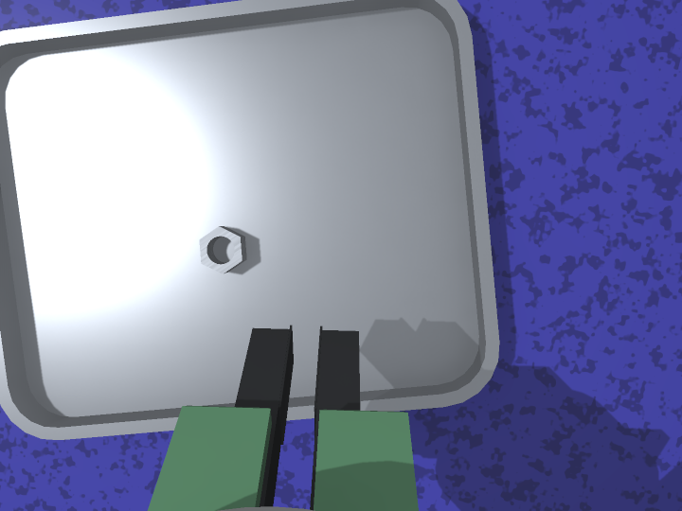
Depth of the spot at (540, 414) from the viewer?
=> roughly 21.0 centimeters
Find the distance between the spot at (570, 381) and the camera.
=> roughly 20.9 centimeters
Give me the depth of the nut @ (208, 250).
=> roughly 20.4 centimeters
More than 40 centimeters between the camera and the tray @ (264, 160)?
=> no
